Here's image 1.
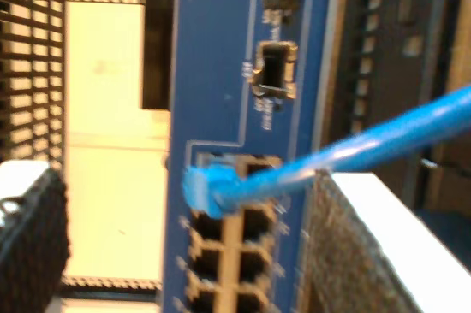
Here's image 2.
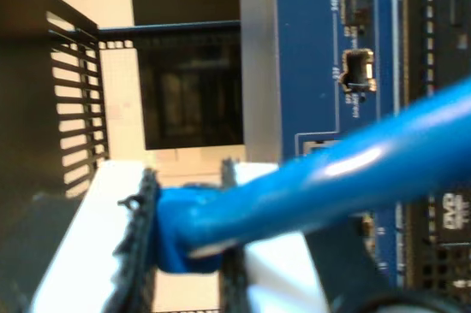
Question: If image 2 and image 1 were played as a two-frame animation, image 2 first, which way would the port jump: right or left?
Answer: left

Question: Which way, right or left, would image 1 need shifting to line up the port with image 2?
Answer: right

